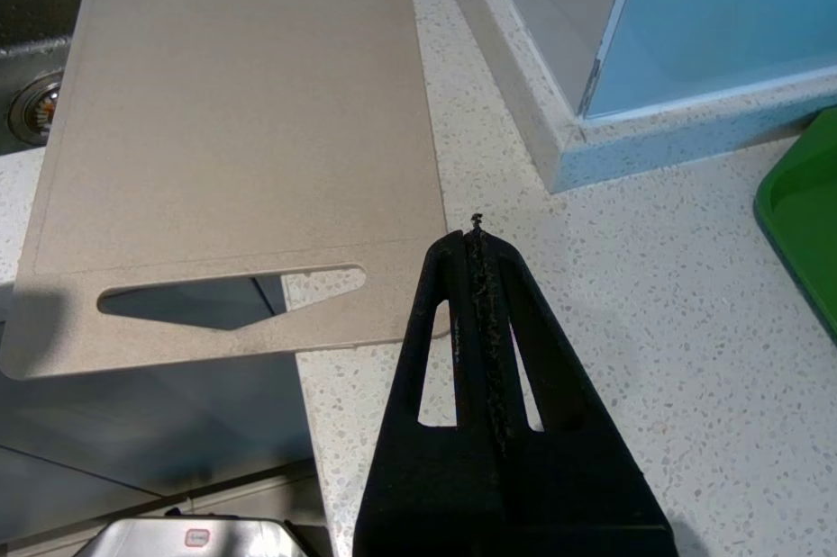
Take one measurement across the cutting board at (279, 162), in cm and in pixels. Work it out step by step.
True size: about 22.9 cm
Opposite edges: (44, 162), (435, 162)
Apparent size = 435 - 44 = 391 px
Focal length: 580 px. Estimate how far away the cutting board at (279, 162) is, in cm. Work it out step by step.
Distance = focal length * true size / apparent size = 580 * 22.9 / 391 = 34.0 cm
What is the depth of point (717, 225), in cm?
33.4
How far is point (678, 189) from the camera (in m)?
0.345
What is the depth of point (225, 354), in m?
0.297
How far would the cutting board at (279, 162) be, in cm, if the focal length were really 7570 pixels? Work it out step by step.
Distance = focal length * true size / apparent size = 7570 * 22.9 / 391 = 443.4 cm
